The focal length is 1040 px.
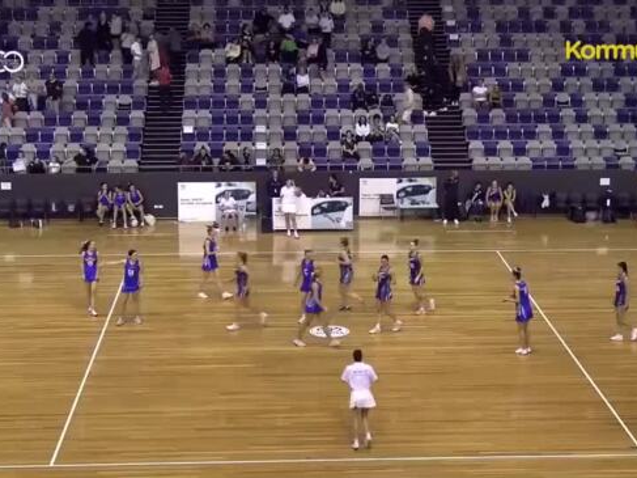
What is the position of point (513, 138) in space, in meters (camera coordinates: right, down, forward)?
(6.31, -3.26, 33.54)

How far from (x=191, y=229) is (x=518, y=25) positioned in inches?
601

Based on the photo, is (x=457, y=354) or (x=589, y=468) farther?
(x=457, y=354)

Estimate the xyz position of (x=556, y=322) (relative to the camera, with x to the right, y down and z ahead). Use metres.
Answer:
(4.60, 1.62, 19.98)

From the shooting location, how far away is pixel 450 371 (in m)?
17.1

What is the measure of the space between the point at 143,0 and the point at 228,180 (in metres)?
10.0

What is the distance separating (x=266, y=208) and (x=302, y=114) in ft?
15.3

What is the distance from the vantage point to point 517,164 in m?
32.2

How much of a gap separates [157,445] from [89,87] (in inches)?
875

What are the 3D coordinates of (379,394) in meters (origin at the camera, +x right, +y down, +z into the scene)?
(0.95, 2.41, 16.07)

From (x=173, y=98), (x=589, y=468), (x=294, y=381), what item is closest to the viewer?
(x=589, y=468)

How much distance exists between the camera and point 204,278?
22881mm

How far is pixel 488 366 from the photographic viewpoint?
17.4 m

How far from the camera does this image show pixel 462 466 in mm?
13429

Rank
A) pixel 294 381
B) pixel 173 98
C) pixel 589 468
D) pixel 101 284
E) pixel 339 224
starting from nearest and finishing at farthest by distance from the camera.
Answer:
1. pixel 589 468
2. pixel 294 381
3. pixel 101 284
4. pixel 339 224
5. pixel 173 98

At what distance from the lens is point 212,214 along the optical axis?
31.3 meters

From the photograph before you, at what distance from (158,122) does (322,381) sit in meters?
19.2

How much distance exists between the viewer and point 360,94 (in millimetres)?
33766

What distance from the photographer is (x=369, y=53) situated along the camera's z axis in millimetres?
35698

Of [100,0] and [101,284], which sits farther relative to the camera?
[100,0]

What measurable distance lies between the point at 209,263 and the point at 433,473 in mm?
9347

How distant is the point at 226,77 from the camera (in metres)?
35.0

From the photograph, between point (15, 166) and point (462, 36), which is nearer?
point (15, 166)
